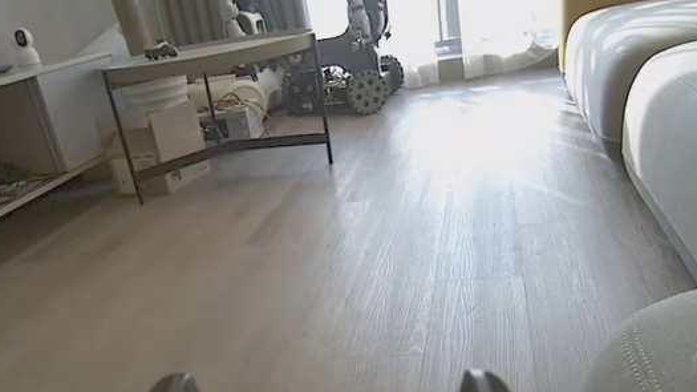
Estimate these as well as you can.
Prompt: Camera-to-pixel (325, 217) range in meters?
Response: 1.90m

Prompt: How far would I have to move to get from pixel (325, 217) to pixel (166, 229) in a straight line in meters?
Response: 0.53m

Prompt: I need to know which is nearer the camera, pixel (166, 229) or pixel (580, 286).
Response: pixel (580, 286)

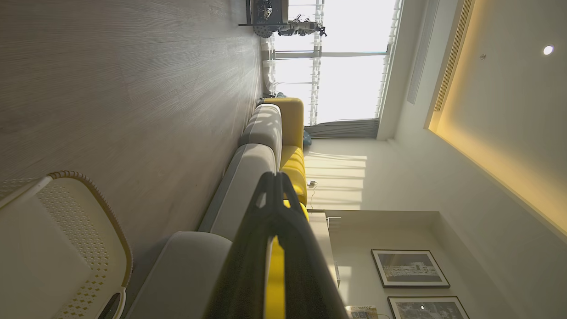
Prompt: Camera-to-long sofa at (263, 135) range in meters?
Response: 2.03m

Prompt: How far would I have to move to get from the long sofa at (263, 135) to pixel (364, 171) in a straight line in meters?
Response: 2.00m

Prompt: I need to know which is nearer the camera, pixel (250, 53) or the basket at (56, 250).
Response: the basket at (56, 250)

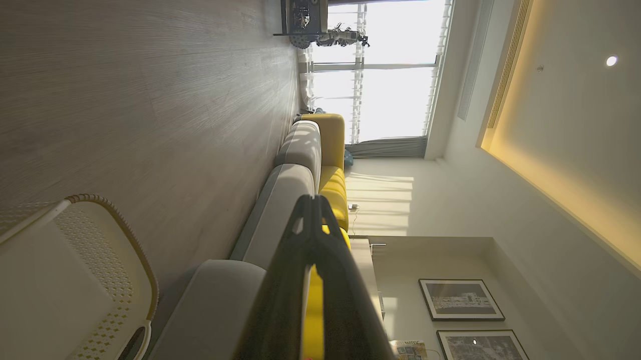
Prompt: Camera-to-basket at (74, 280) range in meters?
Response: 0.40m

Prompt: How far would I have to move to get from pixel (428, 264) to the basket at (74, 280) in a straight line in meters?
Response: 2.93m

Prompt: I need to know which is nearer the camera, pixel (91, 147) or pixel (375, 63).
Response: pixel (91, 147)

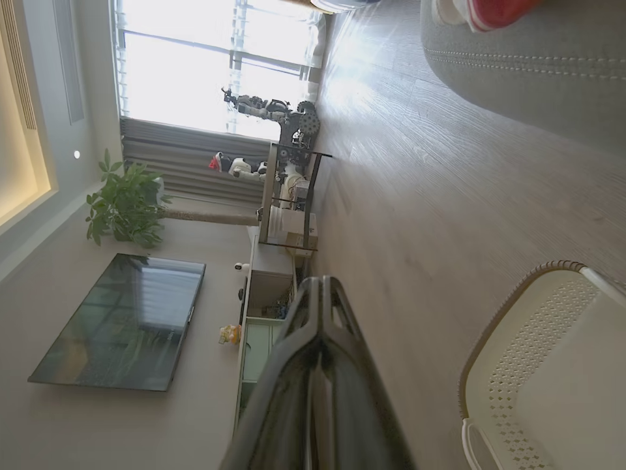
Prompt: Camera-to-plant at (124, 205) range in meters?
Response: 3.31m

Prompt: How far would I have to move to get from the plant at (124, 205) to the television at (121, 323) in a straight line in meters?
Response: 1.47m

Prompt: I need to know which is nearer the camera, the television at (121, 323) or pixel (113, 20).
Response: the television at (121, 323)

